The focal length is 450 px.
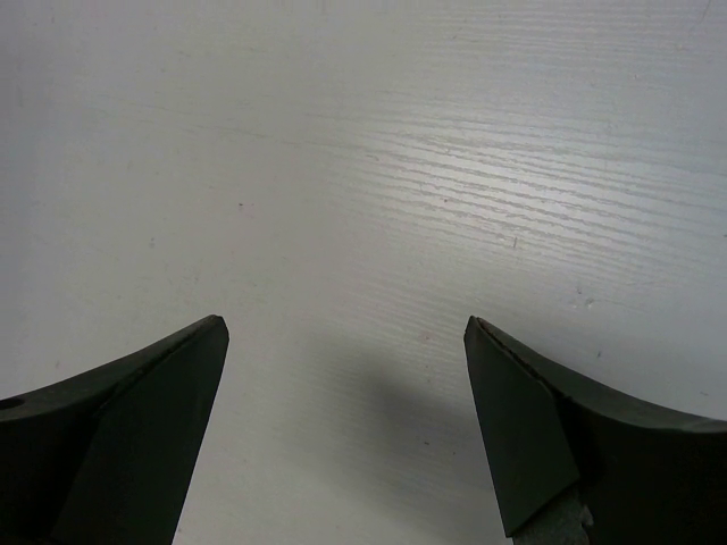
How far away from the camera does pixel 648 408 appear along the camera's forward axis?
78 millimetres

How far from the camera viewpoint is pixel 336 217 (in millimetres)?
234

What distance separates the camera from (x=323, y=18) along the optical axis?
234 mm

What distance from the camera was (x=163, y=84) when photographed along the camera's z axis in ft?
0.898

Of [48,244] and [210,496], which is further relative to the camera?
[48,244]

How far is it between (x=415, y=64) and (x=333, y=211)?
0.083 metres

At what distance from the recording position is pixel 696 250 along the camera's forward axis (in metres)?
0.179

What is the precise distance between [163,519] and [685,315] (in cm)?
20.0

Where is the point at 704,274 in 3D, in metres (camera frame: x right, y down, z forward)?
(0.138, -0.002, 0.178)

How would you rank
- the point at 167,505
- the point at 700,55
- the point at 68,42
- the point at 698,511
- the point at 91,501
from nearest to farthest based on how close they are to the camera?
the point at 698,511 → the point at 91,501 → the point at 167,505 → the point at 700,55 → the point at 68,42

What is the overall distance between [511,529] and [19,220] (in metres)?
0.377

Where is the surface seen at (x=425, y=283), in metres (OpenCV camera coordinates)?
(0.030, 0.002, 0.219)

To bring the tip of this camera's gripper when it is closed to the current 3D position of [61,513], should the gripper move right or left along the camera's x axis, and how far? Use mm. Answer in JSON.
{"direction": "left", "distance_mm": 42}

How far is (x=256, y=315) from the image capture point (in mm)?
253

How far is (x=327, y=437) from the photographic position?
24.0 cm

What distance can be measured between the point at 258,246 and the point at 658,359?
0.202 m

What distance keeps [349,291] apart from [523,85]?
0.128 metres

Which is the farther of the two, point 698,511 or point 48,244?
point 48,244

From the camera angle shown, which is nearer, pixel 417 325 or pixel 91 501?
pixel 91 501

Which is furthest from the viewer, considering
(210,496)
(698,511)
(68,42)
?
(68,42)

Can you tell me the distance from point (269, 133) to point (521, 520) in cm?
22.0

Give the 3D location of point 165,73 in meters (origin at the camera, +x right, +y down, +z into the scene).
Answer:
(-0.123, -0.128, 0.273)

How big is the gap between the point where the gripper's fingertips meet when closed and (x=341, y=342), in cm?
8.8

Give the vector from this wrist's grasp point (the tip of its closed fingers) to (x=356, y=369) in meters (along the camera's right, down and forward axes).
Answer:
(0.002, 0.031, 0.083)

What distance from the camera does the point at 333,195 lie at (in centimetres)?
23.5

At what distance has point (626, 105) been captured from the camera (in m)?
0.186

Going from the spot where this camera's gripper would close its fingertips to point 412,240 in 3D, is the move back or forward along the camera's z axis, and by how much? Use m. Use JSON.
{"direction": "forward", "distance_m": 0.071}
